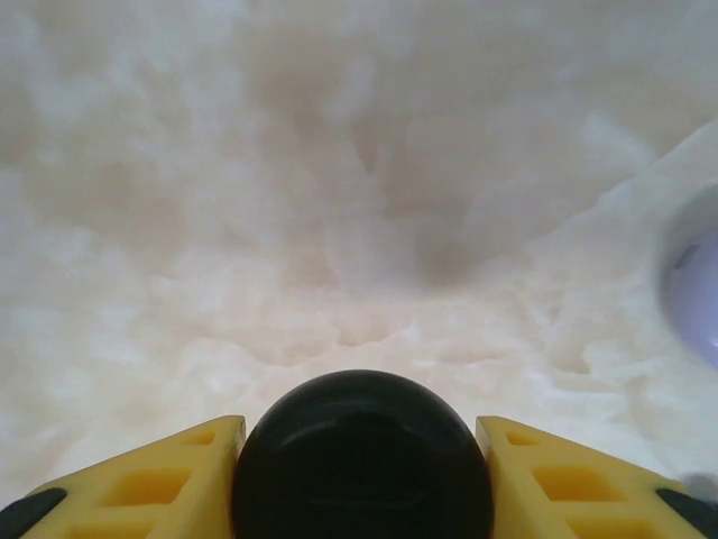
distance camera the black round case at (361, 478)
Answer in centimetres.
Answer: It's roughly 7.9 centimetres from the lens.
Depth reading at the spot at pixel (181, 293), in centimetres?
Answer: Roughly 17.8 centimetres from the viewpoint.
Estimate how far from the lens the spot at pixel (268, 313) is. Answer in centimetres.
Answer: Close to 17.1 centimetres.
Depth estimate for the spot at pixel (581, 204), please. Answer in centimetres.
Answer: 14.7 centimetres or so.
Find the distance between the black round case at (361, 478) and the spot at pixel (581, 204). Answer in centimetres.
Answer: 11.7 centimetres or so.
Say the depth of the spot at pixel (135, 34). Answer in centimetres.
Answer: It's 17.7 centimetres away.
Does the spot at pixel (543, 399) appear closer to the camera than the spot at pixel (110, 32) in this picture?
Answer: Yes.
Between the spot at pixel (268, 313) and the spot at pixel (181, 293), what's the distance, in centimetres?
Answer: About 3.8 centimetres, straight-line.
